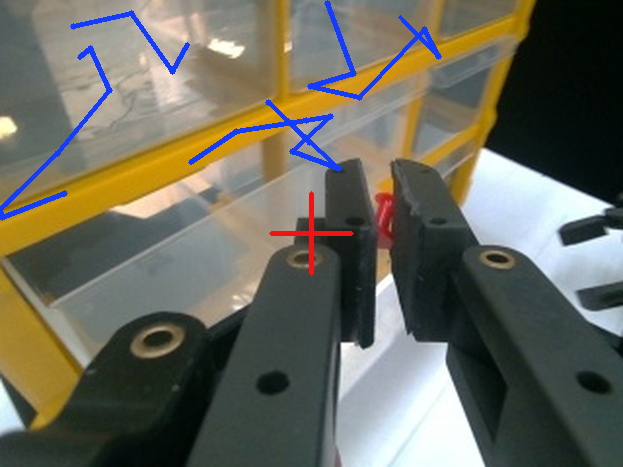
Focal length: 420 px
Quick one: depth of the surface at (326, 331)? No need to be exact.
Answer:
approximately 0.06 meters
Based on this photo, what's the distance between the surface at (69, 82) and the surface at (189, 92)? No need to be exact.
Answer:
approximately 0.04 meters
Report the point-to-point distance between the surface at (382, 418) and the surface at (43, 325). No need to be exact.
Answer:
approximately 0.23 meters
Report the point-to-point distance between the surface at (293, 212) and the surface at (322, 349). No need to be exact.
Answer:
approximately 0.16 meters
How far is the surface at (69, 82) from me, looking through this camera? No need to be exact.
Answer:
approximately 0.13 meters
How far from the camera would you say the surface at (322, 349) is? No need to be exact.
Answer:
approximately 0.06 meters
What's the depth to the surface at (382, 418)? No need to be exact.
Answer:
approximately 0.30 meters
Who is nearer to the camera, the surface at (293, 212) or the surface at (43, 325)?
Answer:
the surface at (43, 325)
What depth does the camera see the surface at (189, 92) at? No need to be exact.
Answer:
approximately 0.16 meters
